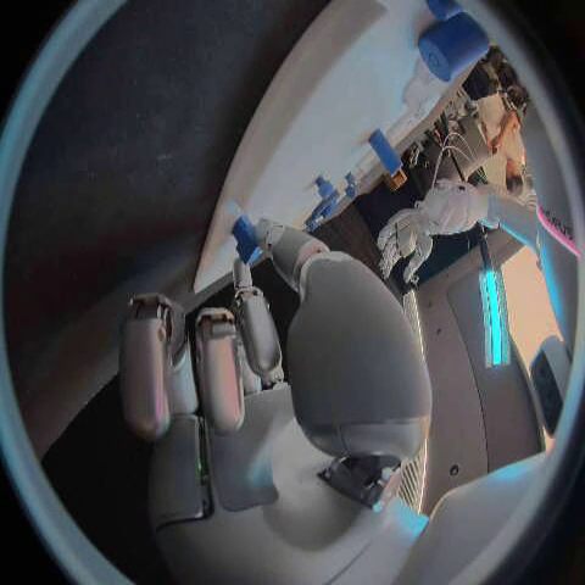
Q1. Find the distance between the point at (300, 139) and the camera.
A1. approximately 6.9 cm

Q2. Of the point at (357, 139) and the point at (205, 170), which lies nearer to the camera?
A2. the point at (205, 170)

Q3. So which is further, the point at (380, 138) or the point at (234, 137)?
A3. the point at (380, 138)

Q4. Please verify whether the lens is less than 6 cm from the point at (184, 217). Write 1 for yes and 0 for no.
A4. 0

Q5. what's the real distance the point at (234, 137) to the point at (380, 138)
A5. approximately 13.6 cm

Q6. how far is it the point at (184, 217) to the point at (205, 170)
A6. approximately 2.7 cm

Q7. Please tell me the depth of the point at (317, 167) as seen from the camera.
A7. approximately 11.3 cm

